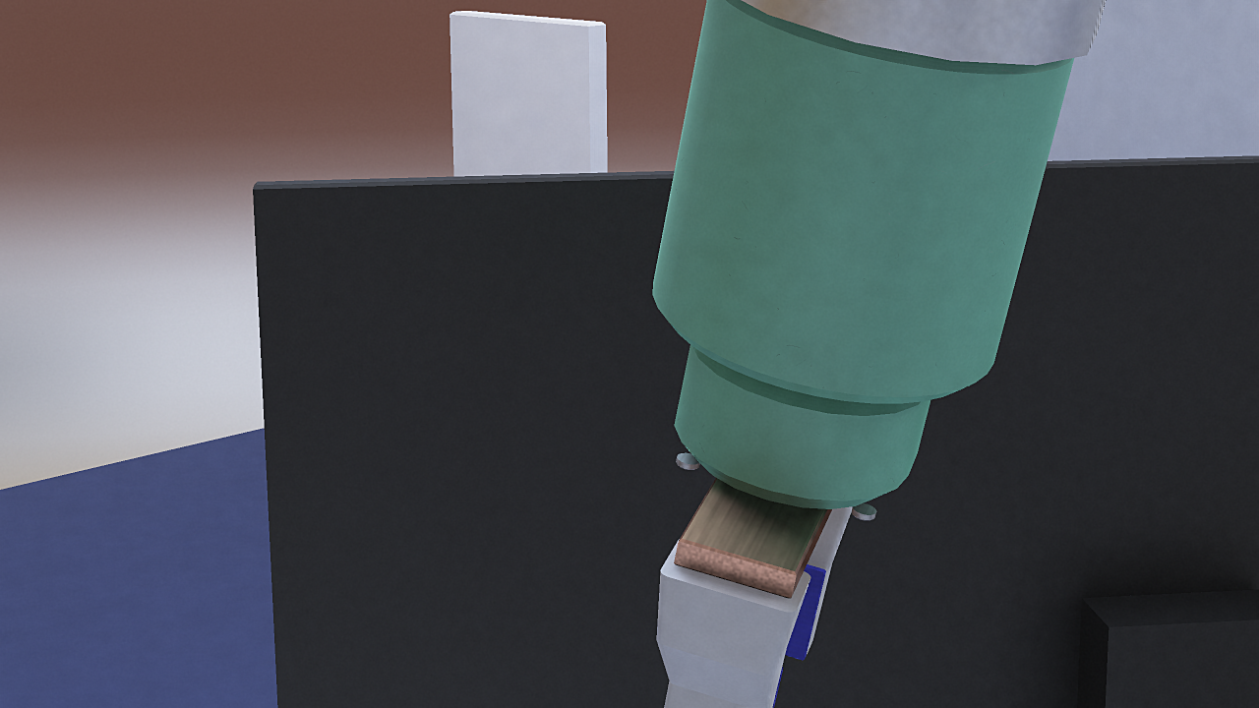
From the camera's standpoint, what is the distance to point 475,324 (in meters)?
0.625

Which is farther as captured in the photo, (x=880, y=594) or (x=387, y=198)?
(x=880, y=594)

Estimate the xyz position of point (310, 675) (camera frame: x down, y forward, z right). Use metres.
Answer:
(0.093, 0.643, -0.092)

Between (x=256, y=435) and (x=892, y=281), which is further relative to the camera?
(x=256, y=435)

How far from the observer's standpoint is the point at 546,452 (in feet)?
2.086

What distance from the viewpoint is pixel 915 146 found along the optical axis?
0.403 meters

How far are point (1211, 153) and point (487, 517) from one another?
13.039ft

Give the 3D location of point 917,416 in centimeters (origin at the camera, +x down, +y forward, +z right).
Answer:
(1.3, 44.5, 5.8)

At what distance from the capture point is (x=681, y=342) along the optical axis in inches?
24.91

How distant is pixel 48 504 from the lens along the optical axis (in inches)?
187.38

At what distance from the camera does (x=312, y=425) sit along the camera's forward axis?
62.6 centimetres

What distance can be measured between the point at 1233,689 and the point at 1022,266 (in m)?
0.139

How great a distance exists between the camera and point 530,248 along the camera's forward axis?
621mm

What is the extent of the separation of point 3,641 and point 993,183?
3.786 metres

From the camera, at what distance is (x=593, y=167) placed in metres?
3.078

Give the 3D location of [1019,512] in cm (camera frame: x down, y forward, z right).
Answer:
(4.7, 65.7, 11.5)

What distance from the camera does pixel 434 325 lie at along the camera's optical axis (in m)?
0.623

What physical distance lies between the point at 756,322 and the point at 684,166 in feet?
0.116

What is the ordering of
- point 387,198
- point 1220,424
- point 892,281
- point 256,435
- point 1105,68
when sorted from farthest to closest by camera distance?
point 256,435
point 1105,68
point 1220,424
point 387,198
point 892,281

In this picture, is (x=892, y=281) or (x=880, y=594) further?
(x=880, y=594)

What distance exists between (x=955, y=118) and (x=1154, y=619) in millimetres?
287

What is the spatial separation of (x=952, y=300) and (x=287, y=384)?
25.6 centimetres

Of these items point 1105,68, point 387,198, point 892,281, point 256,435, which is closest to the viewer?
point 892,281
